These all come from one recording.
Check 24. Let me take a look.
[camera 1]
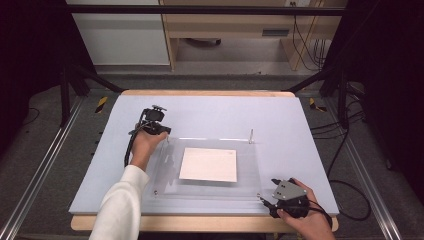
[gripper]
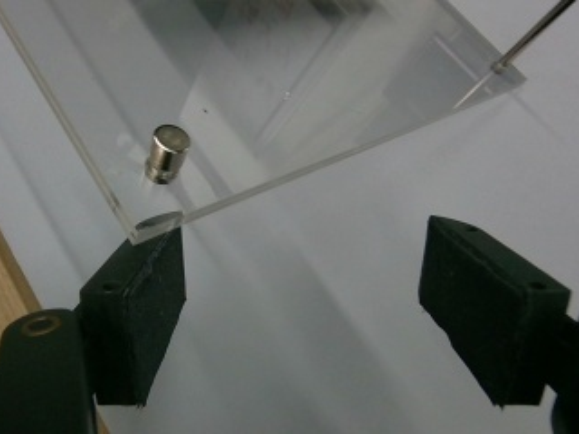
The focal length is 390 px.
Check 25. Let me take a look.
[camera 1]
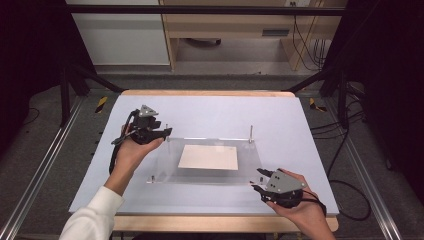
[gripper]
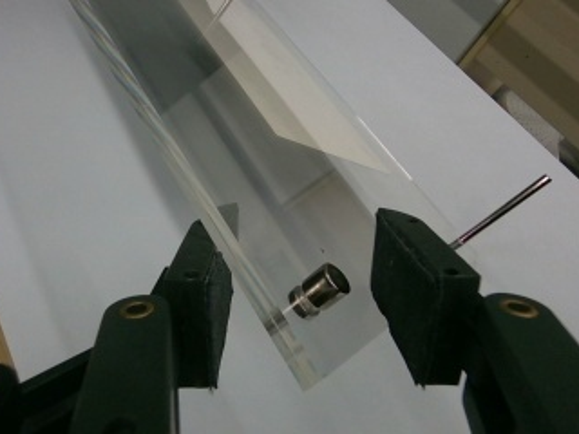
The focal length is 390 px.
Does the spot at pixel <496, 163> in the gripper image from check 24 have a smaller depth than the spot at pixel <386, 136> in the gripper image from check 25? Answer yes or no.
yes
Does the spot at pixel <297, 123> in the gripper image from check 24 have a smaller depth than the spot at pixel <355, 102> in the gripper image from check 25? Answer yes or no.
yes
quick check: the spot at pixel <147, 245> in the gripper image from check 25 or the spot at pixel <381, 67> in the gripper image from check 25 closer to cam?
the spot at pixel <147, 245> in the gripper image from check 25
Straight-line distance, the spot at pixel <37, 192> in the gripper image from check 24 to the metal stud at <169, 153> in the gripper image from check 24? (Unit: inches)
1.9 inches
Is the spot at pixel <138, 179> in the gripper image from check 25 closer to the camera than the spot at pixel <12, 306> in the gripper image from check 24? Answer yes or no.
no
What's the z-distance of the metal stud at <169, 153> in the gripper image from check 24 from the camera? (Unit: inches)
4.6 inches
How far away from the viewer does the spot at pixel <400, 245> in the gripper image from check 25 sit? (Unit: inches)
3.5 inches
